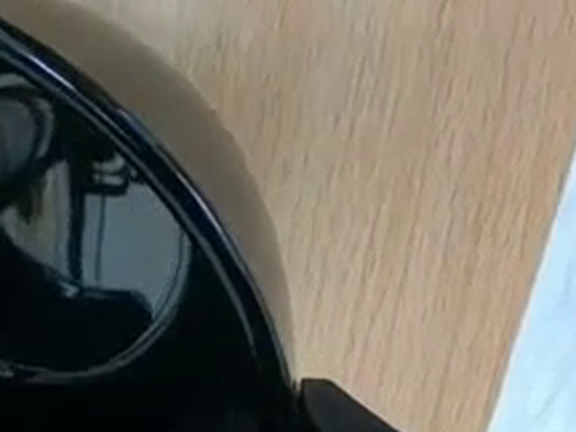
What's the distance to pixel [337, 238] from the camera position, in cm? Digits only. 19.9
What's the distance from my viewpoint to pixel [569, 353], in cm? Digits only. 36.0
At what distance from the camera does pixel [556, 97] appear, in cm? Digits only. 19.6
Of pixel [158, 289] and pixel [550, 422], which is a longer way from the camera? pixel [550, 422]
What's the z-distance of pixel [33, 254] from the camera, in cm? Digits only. 17.3
